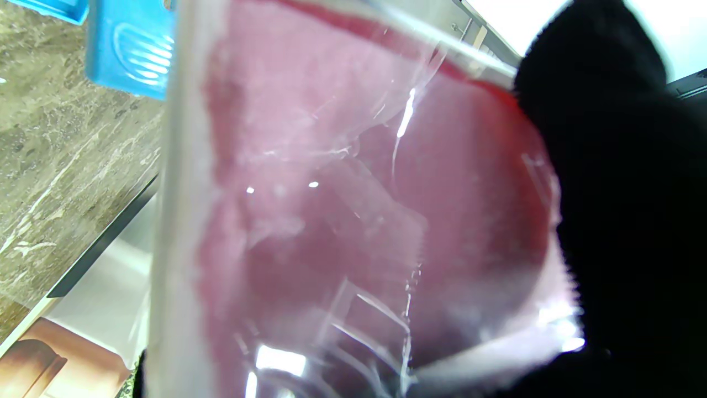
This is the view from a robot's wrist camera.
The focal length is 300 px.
is the spot at (28, 341) nearer to camera compared to the spot at (475, 19)
Answer in JSON.
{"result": true}
Checking: how far is the spot at (117, 111) from my camera right now (inches)? Answer in JSON.
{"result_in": 10.4}
Please compare the spot at (104, 110) and the spot at (62, 375) and say which is nearer to the camera. Answer in JSON.
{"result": "spot at (104, 110)"}
Estimate depth: the spot at (49, 90). (in inches) Answer in JSON.
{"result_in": 7.2}
From where this photo was taken, how far away is the spot at (120, 29) (inches)? Answer in JSON.
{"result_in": 3.7}
what's the real distance the spot at (117, 111) to the spot at (62, 375)
(in inches) Answer in JSON.
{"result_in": 17.3}
